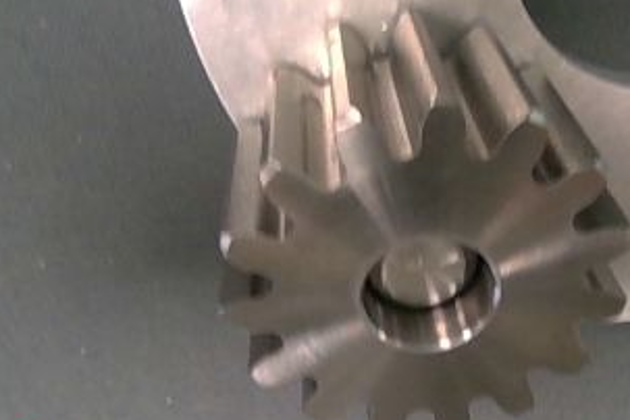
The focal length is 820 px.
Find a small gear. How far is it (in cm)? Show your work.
Pixel: (425, 227)
Endpoints: (222, 232), (623, 217)
Size in pixels = √((623 - 222)² + (232 - 217)²) = 401 px
Actual size ≈ 4.6 cm
Depth = focal length × actual size / size in pixels = 820 × 4.6 / 401 = 9.4 cm
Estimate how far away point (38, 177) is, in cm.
12.7
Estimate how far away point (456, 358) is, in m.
0.10
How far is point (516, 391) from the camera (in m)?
0.11
